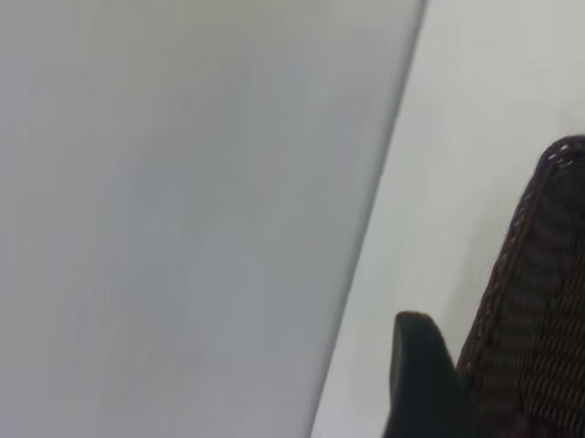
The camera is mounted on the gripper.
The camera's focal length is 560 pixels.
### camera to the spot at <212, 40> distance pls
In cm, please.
58.0

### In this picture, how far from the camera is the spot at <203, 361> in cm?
67.2

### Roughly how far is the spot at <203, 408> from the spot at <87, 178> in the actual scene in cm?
32.0

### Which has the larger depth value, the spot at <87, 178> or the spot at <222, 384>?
spot at <222, 384>

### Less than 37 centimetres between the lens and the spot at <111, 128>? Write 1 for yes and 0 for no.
0

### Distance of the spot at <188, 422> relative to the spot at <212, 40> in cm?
44.3

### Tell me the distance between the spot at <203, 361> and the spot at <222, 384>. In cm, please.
4.8

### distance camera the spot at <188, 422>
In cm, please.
68.1

